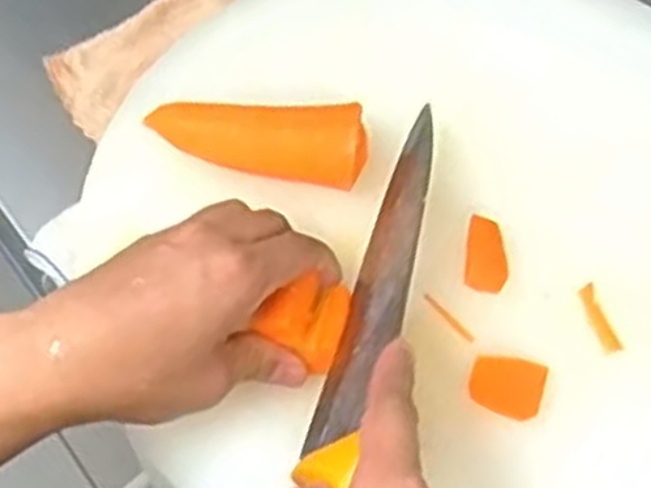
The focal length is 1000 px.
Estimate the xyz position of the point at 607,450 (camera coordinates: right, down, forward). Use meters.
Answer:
(0.124, 0.092, 0.458)

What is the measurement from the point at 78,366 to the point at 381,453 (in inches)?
4.60

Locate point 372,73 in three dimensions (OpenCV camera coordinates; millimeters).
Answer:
(25, -90, 529)

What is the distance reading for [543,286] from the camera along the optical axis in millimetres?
486

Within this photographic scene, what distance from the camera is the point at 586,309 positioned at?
0.48 meters

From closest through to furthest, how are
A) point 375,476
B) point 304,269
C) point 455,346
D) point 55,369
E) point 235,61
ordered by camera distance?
point 375,476
point 55,369
point 304,269
point 455,346
point 235,61

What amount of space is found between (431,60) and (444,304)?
0.14 m

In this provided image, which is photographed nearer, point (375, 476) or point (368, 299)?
point (375, 476)

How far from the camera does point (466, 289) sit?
487mm

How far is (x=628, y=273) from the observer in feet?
1.59

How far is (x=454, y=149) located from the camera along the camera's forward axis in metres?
0.51

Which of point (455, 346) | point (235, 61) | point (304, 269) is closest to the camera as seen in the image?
point (304, 269)

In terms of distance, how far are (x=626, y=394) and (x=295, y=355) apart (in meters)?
0.15

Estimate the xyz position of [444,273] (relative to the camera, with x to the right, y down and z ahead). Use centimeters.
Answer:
(5.7, 1.4, 48.8)

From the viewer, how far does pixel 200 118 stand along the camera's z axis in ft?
1.63

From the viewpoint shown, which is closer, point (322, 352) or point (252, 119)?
point (322, 352)

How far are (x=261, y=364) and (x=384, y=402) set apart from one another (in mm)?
87

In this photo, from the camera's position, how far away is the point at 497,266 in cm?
49.0

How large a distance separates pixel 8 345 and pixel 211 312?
78 millimetres

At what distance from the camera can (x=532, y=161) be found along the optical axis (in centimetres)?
50.8

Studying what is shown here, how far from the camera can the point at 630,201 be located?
1.629 feet

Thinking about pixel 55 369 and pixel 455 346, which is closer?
pixel 55 369

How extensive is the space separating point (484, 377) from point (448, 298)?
4.5 cm
